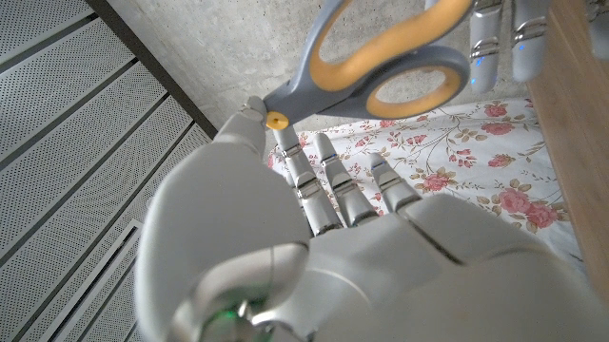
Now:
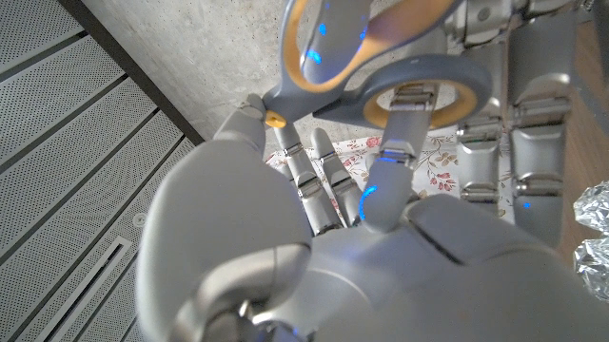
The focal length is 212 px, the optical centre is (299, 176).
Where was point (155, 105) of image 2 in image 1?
[165, 90]
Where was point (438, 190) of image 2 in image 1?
[457, 167]
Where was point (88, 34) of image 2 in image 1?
[98, 17]
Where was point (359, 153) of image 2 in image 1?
[373, 133]
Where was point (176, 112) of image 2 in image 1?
[185, 97]
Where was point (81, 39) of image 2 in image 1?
[89, 23]
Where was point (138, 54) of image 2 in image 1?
[147, 37]
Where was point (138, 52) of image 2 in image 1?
[147, 35]
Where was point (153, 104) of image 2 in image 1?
[163, 89]
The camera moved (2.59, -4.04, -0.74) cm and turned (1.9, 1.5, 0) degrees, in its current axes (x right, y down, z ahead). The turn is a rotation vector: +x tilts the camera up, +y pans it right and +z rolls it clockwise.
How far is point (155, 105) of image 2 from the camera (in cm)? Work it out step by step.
Match in image 1: (165, 90)
Lens distortion: small, but non-square pixels can throw off triangulation
Depth: about 124.0 cm
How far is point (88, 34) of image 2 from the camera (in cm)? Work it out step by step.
Match in image 1: (98, 17)
Lens distortion: small, but non-square pixels can throw off triangulation
Depth: about 100.7 cm
